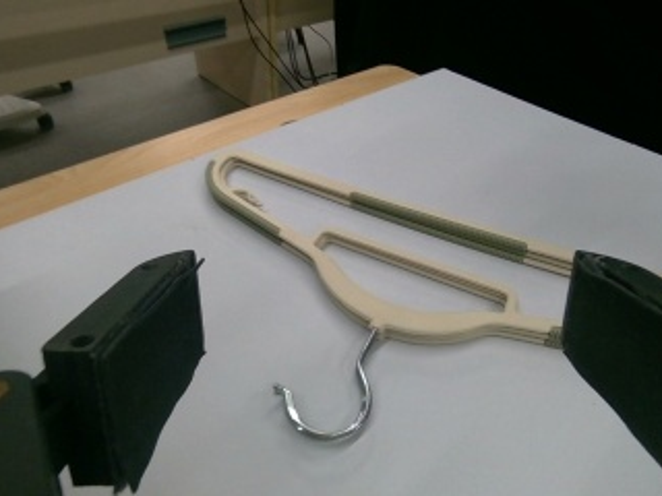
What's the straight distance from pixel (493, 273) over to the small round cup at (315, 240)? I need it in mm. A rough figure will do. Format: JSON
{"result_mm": null}

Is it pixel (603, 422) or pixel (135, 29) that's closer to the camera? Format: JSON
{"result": "pixel (603, 422)"}

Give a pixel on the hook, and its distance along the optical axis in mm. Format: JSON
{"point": [365, 399], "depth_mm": 259}

